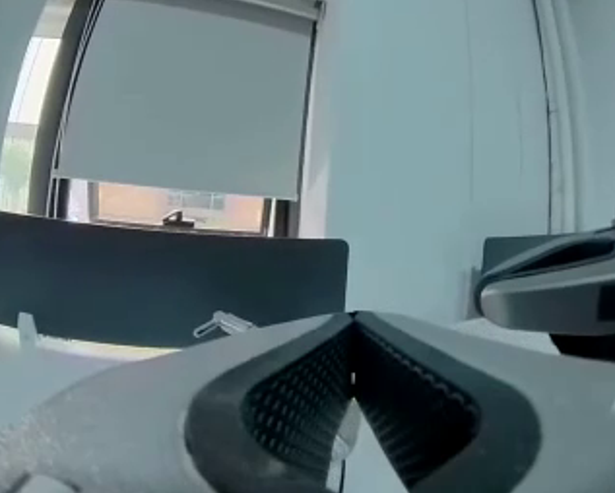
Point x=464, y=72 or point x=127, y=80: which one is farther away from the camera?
Point x=464, y=72.

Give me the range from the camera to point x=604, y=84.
Approximately 84.7 cm.

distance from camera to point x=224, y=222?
Approximately 116.5 cm.

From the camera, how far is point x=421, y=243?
Approximately 84.3 cm.

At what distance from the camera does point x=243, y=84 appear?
Approximately 80.6 cm.

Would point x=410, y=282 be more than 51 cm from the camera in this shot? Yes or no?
Yes.

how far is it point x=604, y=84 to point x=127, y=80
Approximately 205.0 cm.

